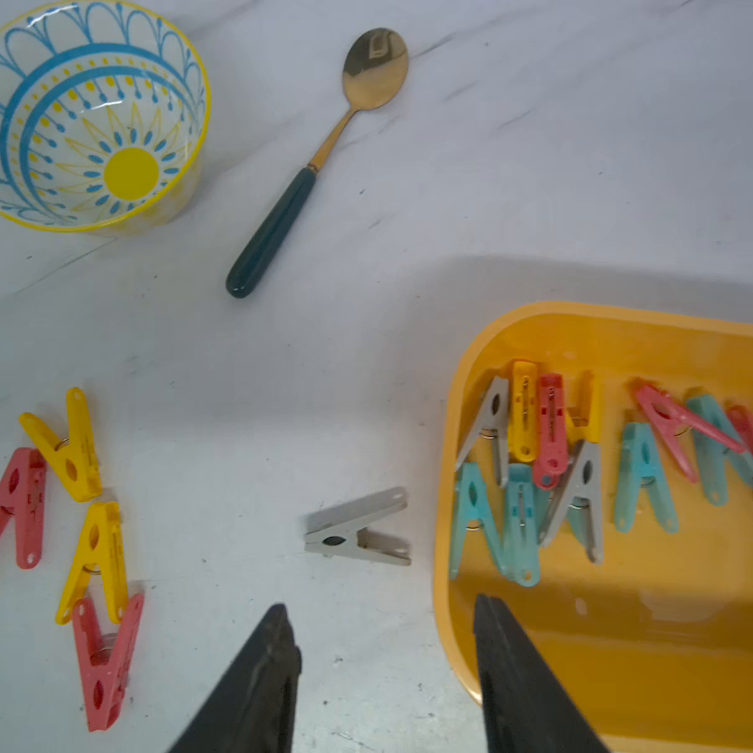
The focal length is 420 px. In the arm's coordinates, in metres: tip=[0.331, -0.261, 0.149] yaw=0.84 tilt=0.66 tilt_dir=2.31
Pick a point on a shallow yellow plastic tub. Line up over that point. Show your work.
Shallow yellow plastic tub: pixel (688, 649)
Going straight down, the gripper lands at: (353, 529)
Error right in the picture ~ 0.174 m
Error up in the picture ~ -0.060 m
Picture right, in the arm's axes = (cos(yaw), sin(yaw)) = (cos(0.84), sin(0.84)) = (0.667, 0.745)
Picture up, in the arm's axes = (-sin(yaw), cos(yaw)) = (-0.745, 0.667)
Move = error right * picture right + error up * picture up = 0.174 * (0.667, 0.745) + (-0.060) * (-0.745, 0.667) = (0.161, 0.090) m
Target = tip + move = (0.331, -0.261) + (0.161, 0.090) = (0.492, -0.171) m
Length of the move = sqrt(0.161**2 + 0.090**2) = 0.184 m
Lined up already (within 0.02 m)? 0.184 >= 0.02, so no
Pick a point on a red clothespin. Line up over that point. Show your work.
Red clothespin: pixel (18, 500)
Going straight down, the gripper lands at: (353, 529)
Error right in the picture ~ -0.168 m
Error up in the picture ~ 0.016 m
Picture right, in the arm's axes = (cos(yaw), sin(yaw)) = (cos(0.84), sin(0.84)) = (0.667, 0.745)
Picture up, in the arm's axes = (-sin(yaw), cos(yaw)) = (-0.745, 0.667)
Move = error right * picture right + error up * picture up = -0.168 * (0.667, 0.745) + 0.016 * (-0.745, 0.667) = (-0.124, -0.114) m
Target = tip + move = (0.331, -0.261) + (-0.124, -0.114) = (0.207, -0.375) m
Length of the move = sqrt((-0.124)**2 + (-0.114)**2) = 0.168 m
Lined up already (within 0.02 m)? 0.168 >= 0.02, so no
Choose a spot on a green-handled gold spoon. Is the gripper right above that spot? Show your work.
Green-handled gold spoon: pixel (378, 58)
Going straight down, the gripper lands at: (353, 529)
Error right in the picture ~ 0.013 m
Error up in the picture ~ 0.258 m
Picture right, in the arm's axes = (cos(yaw), sin(yaw)) = (cos(0.84), sin(0.84)) = (0.667, 0.745)
Picture up, in the arm's axes = (-sin(yaw), cos(yaw)) = (-0.745, 0.667)
Move = error right * picture right + error up * picture up = 0.013 * (0.667, 0.745) + 0.258 * (-0.745, 0.667) = (-0.184, 0.182) m
Target = tip + move = (0.331, -0.261) + (-0.184, 0.182) = (0.147, -0.079) m
Length of the move = sqrt((-0.184)**2 + 0.182**2) = 0.259 m
Lined up (within 0.02 m)? 0.259 >= 0.02, so no
